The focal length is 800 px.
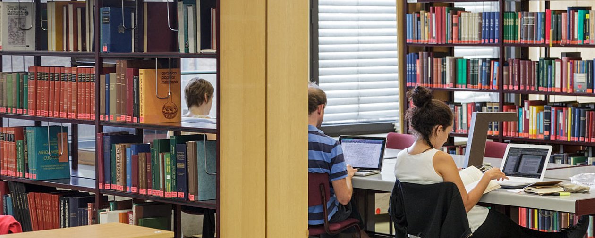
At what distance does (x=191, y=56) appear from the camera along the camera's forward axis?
12.2ft

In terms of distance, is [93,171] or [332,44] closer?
[93,171]

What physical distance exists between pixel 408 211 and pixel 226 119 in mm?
1030

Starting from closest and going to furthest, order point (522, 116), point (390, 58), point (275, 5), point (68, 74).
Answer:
point (275, 5) < point (68, 74) < point (522, 116) < point (390, 58)

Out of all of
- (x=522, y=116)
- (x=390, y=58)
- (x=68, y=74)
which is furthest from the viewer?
(x=390, y=58)

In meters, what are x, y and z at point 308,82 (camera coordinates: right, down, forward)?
(0.06, -0.19, 4.10)

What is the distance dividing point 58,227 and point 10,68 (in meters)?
1.17

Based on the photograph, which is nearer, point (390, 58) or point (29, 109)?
point (29, 109)

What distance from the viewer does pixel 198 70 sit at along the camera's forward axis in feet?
16.9

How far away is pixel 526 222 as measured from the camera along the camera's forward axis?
623cm

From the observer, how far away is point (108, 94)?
415 cm

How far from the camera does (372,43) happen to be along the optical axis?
7383mm

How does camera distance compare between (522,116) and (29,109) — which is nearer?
(29,109)

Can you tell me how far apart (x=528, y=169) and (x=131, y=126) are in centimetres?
207

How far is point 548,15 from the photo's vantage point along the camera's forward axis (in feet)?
19.4

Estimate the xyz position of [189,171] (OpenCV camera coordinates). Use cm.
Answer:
(-51, 25, 379)

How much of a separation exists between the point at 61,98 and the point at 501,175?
241cm

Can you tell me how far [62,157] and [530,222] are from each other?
142 inches

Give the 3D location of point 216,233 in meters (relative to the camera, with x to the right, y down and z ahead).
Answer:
(-0.38, 0.53, 3.71)

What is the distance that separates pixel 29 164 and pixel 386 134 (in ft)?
12.5

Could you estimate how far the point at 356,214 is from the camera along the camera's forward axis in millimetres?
4523

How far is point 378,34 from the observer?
291 inches

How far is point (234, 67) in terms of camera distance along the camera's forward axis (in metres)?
3.59
